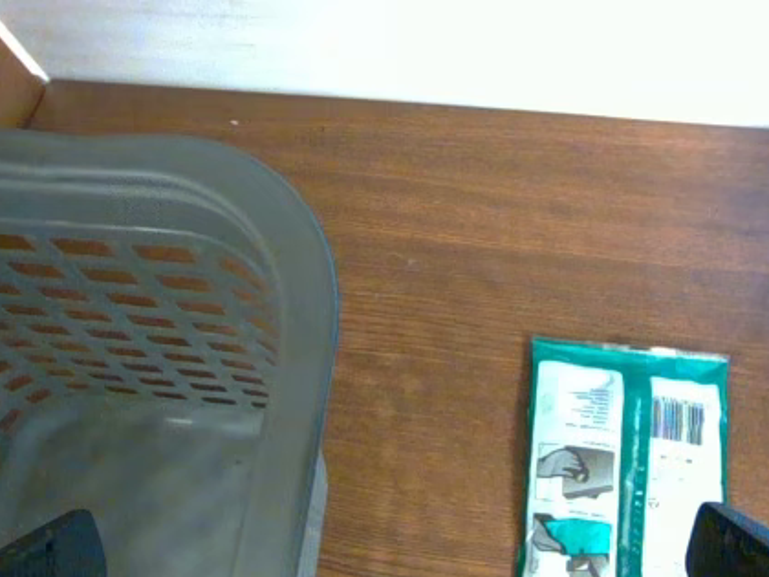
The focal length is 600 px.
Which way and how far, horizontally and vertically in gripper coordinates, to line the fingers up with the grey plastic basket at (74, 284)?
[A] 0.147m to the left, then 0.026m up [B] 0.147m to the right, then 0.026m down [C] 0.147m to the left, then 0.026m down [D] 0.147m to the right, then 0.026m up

C

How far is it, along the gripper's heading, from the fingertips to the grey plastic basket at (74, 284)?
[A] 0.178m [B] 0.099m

A

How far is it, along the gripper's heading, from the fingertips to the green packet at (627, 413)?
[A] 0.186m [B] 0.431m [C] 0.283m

C

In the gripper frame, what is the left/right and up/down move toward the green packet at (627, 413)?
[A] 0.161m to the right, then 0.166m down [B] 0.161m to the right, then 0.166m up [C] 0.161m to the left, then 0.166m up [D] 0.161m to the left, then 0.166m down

A

